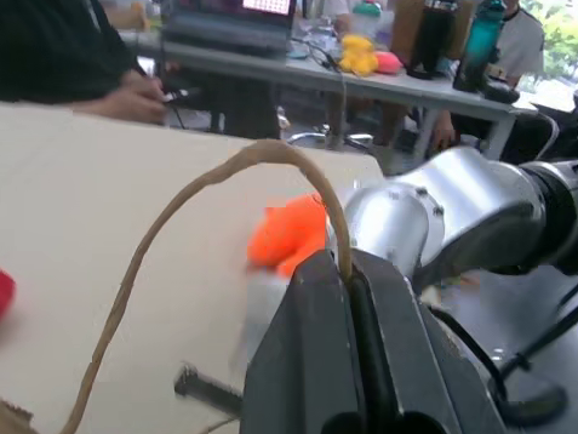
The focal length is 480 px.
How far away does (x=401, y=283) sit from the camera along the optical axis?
77 millimetres

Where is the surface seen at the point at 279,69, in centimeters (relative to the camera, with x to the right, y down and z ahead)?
(-2.3, -34.1, 111.0)

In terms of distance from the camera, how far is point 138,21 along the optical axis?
1.21 meters

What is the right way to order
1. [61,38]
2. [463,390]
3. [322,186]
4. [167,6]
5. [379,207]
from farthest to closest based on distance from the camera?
[167,6] > [61,38] > [379,207] > [322,186] > [463,390]

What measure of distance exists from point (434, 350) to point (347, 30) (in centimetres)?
140.5

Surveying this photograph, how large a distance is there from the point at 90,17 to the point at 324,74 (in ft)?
1.68

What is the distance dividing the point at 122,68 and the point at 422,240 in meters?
0.94

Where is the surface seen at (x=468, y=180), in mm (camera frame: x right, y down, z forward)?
(100, -20, 266)

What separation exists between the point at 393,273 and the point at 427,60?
4.031 ft

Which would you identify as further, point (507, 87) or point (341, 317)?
point (507, 87)

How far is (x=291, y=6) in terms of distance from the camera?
1225mm

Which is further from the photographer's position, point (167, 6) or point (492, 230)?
point (167, 6)

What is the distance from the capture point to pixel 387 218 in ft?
0.79

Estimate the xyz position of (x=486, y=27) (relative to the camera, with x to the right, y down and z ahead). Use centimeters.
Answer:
(44.6, -42.9, 108.2)

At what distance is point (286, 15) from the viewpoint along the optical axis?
4.050 ft

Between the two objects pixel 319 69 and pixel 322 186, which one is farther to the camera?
pixel 319 69

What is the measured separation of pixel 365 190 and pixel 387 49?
1.18 m

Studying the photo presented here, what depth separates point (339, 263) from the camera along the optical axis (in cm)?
8.6

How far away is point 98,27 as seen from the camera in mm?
985

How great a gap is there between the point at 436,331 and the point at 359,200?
0.19 metres

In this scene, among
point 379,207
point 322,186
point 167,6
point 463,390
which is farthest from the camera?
point 167,6

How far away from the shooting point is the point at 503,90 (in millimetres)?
1101

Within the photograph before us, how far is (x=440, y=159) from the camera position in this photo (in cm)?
28.1
